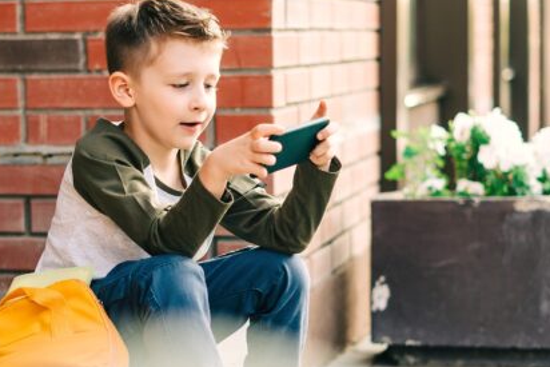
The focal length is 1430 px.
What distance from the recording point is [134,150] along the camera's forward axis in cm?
340

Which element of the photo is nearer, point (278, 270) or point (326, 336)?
point (278, 270)

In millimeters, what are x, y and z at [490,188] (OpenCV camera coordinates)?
(770, 19, 5136)

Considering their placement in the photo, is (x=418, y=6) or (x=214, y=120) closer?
(x=214, y=120)

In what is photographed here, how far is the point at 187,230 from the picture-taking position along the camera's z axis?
319 cm

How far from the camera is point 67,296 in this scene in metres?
3.17

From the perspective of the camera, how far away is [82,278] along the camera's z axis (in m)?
3.28

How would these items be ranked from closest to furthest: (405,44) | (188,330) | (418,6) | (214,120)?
(188,330)
(214,120)
(405,44)
(418,6)

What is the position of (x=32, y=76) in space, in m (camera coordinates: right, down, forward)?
(-0.75, -0.33, 4.43)

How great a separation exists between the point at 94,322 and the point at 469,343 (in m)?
2.12

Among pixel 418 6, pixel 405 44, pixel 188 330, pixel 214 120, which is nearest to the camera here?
pixel 188 330

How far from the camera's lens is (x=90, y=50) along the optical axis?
14.4 feet

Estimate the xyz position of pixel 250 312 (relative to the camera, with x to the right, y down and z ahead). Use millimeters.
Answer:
(-61, 320, 3536)

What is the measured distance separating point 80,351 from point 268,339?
587 mm

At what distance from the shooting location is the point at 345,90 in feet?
17.3

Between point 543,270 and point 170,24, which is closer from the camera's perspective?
point 170,24

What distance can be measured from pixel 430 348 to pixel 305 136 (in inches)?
78.5

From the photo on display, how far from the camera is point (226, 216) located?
3639 millimetres

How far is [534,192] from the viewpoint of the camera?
16.8ft

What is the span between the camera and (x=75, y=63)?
14.4 ft

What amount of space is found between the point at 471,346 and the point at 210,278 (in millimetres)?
1726

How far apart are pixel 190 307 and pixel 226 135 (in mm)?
1204

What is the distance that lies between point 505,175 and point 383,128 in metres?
0.89
